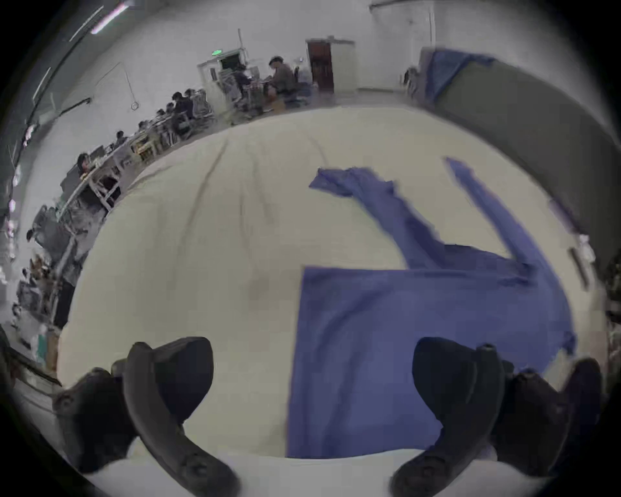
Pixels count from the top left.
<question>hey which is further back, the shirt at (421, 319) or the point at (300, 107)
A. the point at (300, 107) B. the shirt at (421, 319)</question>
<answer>A. the point at (300, 107)</answer>
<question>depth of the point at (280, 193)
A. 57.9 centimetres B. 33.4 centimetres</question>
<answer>B. 33.4 centimetres</answer>
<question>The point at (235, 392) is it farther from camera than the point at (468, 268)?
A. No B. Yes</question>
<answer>A. No</answer>
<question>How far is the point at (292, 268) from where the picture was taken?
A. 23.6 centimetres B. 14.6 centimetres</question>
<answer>A. 23.6 centimetres</answer>
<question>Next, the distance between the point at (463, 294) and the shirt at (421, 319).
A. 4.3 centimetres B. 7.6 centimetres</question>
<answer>B. 7.6 centimetres</answer>
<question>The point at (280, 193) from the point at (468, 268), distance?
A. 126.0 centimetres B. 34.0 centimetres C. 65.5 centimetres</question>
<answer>B. 34.0 centimetres</answer>
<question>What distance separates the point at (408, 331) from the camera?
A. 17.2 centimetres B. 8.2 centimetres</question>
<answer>A. 17.2 centimetres</answer>
